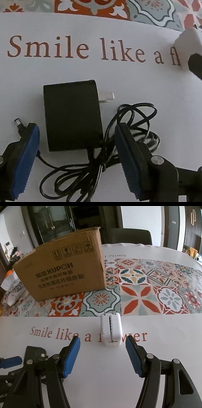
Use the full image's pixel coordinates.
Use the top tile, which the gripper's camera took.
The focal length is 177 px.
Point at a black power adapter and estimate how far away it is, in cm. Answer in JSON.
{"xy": [72, 115], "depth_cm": 12.8}
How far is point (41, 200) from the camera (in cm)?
12.6
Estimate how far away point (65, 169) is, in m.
0.134
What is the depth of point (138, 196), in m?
0.063
